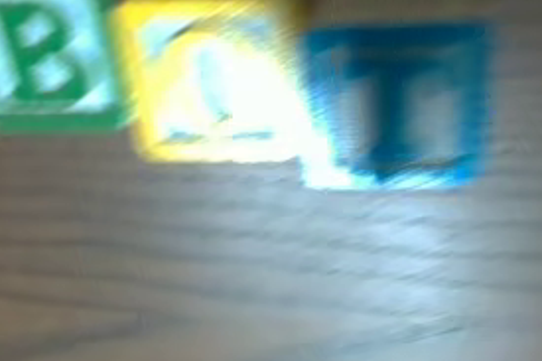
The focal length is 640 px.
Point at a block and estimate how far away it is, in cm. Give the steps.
Location: (211, 22)
Edge pixels: (125, 57), (298, 57)
Apparent span = 298 - 125 = 173 px
Real span ≈ 3.0 cm
Distance = focal length * real span / apparent span = 640 * 3.0 / 173 = 11.1 cm
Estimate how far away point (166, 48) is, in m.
0.107
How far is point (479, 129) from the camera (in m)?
0.107
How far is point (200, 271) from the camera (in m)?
0.171
